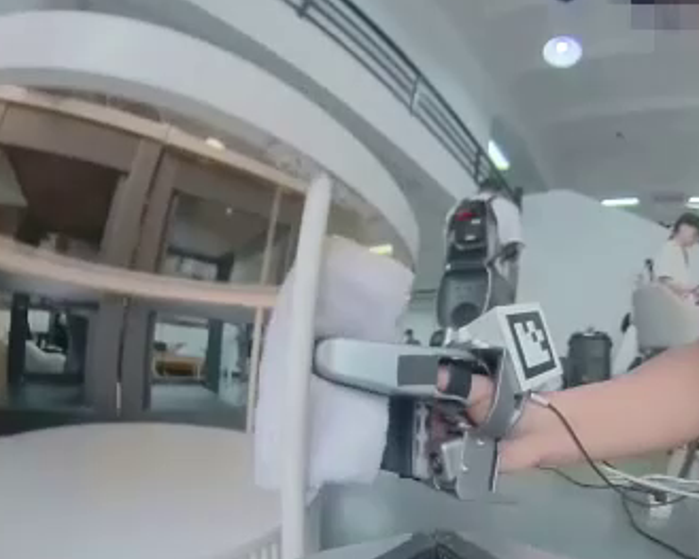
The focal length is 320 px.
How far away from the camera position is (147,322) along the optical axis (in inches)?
25.18

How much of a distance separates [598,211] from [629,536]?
5673 mm

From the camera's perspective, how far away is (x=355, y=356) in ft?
0.629

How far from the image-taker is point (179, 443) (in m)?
0.418

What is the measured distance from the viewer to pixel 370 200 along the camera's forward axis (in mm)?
187

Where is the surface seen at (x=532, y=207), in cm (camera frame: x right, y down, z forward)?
(326.4, -149.7, 545.3)

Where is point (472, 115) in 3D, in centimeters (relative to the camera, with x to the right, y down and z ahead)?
(180.2, -268.3, 484.1)

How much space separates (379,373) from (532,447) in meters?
0.154

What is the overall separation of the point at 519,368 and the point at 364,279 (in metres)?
0.128

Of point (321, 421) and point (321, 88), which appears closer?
point (321, 421)

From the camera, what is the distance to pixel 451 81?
444.0 centimetres

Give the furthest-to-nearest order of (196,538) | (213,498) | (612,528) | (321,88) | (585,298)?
(585,298) > (321,88) > (612,528) > (213,498) > (196,538)

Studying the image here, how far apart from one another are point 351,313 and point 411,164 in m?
3.523

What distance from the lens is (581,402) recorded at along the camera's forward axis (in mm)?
219

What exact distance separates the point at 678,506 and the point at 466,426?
3.142ft

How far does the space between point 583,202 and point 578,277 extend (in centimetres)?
141.5

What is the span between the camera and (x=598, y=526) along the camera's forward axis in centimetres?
43.0

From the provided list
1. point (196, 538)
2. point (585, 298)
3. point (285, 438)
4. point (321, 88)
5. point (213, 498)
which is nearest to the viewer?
point (285, 438)

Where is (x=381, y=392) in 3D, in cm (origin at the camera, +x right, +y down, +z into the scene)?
(1.8, 6.9, 18.9)

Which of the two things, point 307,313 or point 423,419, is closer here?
point 307,313

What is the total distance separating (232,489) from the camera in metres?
0.271

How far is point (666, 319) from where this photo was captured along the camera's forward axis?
87.7cm

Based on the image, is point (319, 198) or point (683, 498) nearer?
point (319, 198)
